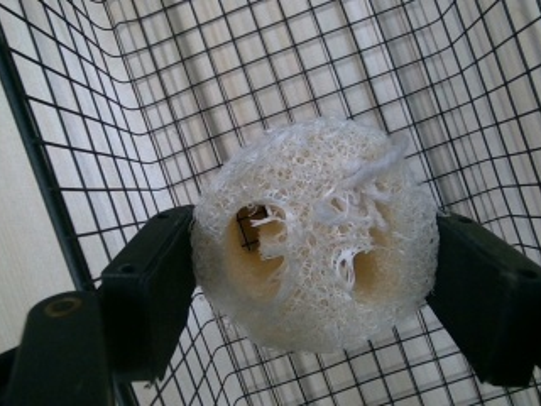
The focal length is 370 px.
Operator: how far away is the point at <301, 168> from the camera in this shot
(a) 8 centimetres (b) 29 centimetres (c) 15 centimetres
Robot: (a) 8 centimetres
Operator: I'd like the distance from the camera to the point at <475, 246>.
(a) 4 centimetres (b) 8 centimetres (c) 1 centimetre (d) 2 centimetres
Robot: (b) 8 centimetres
Operator: Depth reading at the point at <440, 263>?
(a) 9 centimetres (b) 13 centimetres
Robot: (a) 9 centimetres
Operator: What margin of depth does the point at <39, 21> have over the point at <239, 298>?
(a) 9 centimetres (b) 15 centimetres
Robot: (a) 9 centimetres
